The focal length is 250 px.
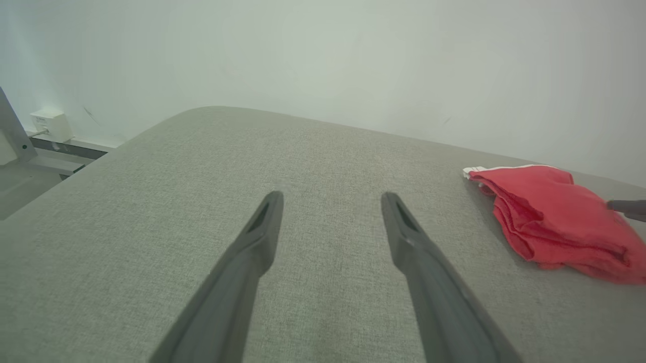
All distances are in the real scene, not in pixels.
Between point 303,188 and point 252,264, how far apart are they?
20.3cm

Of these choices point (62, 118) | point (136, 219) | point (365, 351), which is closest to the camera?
point (365, 351)

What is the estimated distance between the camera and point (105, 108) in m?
0.708

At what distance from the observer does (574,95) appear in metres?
0.569

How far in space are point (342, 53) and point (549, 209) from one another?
1.725 ft

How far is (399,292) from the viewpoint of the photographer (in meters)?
0.199

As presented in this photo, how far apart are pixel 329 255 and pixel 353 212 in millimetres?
61

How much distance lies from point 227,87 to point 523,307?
0.724 meters

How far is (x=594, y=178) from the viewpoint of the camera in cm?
45.0

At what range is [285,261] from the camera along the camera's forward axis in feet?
0.684

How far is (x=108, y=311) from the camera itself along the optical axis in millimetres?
163

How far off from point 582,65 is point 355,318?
78.2 cm

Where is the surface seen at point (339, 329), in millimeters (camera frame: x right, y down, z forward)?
(11, 100, 174)

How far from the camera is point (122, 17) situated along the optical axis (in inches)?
22.36

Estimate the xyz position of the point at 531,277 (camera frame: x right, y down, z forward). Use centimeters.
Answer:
(19.6, 8.1, 22.4)

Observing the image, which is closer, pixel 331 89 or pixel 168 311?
pixel 168 311

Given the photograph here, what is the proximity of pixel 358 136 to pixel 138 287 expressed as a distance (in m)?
0.358

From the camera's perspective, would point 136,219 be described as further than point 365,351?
Yes

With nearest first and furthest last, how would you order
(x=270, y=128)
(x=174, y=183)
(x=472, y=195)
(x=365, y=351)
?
(x=365, y=351), (x=174, y=183), (x=472, y=195), (x=270, y=128)

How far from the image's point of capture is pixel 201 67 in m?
0.620

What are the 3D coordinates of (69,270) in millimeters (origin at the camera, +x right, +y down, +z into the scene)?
(-201, 62, 180)

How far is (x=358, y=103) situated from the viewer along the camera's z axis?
640mm

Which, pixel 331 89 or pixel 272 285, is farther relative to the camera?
pixel 331 89
